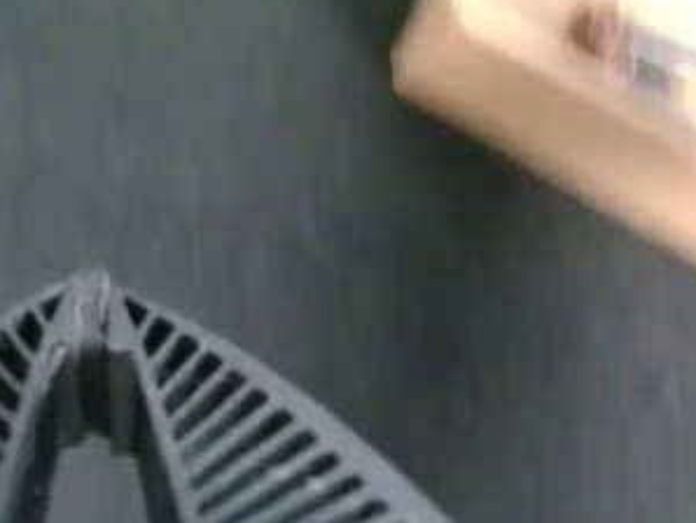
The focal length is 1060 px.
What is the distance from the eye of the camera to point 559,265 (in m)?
0.321

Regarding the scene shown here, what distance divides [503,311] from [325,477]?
21.4 cm

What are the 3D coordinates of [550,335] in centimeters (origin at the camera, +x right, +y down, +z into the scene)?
(5.5, 2.0, 30.9)

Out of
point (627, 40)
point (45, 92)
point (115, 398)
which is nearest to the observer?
point (115, 398)

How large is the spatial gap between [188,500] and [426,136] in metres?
0.236

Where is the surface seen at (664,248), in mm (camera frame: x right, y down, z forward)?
(94, -5, 338)

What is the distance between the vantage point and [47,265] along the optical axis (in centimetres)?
25.3

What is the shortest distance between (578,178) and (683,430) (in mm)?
77

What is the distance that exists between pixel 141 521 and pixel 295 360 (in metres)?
0.057

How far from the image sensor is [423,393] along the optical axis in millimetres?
285

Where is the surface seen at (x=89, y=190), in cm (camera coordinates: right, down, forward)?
(-6.6, -1.8, 26.6)

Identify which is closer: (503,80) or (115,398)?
(115,398)

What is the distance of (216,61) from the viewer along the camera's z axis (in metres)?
0.299

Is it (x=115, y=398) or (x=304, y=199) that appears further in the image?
(x=304, y=199)

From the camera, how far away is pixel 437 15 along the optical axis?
0.307 m

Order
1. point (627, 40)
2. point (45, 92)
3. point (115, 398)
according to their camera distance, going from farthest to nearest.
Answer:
point (627, 40), point (45, 92), point (115, 398)

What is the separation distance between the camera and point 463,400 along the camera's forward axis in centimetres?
28.9

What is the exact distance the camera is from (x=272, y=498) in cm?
9.4

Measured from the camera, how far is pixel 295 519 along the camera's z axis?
0.092 metres

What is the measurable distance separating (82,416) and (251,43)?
20.6 centimetres

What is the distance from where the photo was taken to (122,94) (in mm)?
282

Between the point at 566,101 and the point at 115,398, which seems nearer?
the point at 115,398

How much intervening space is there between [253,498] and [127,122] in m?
0.200
